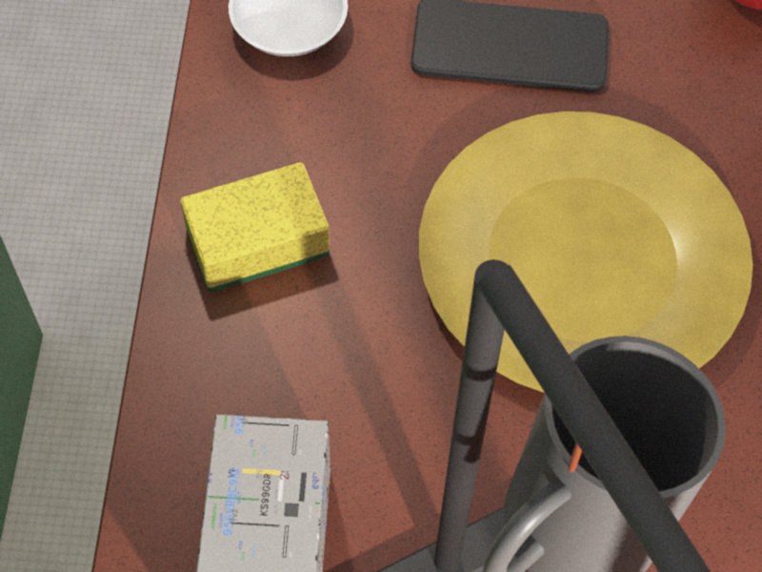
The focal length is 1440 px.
Q: Are the camera and the spot at pixel (600, 540) less than 10 in apart?
A: no
Q: Work out how far the bowl seen at (288, 24) is from the camera's viewpoint. Measure in inches. Leave out the unit.
A: 43.0
Q: Estimate the distance between the camera and the phone seen at (511, 45). Measure in inches. Leave out the unit.
A: 42.5
Q: how far away is the phone seen at (511, 45) from the bowl seen at (288, 24)
Measure in inches. Leave out the unit.
A: 6.7
Q: How far does the camera sit from the spot at pixel (153, 150), in inches? Leave out the unit.
A: 83.2
Q: What's the distance from my viewpoint to the mug seen at (656, 431), in inches? Leave out the unit.
A: 25.9
